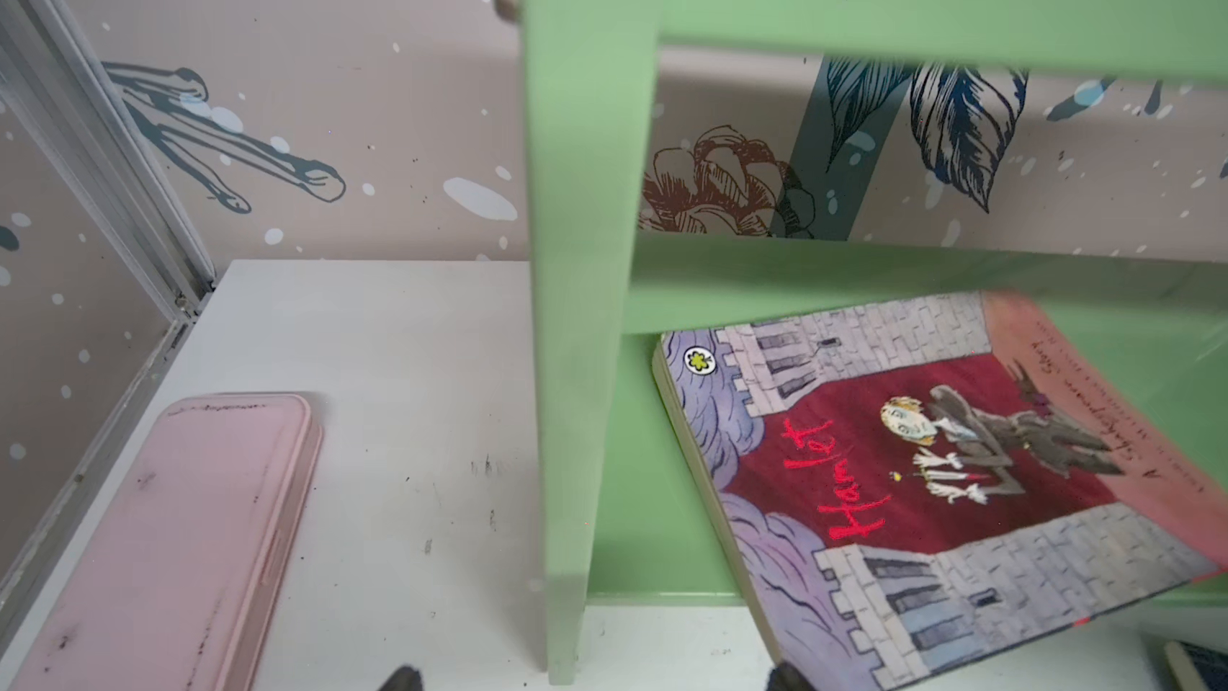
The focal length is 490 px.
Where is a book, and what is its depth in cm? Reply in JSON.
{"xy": [947, 498], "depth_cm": 17.6}
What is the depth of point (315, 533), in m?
0.289
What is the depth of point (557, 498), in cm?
10.3
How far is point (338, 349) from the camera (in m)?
0.379
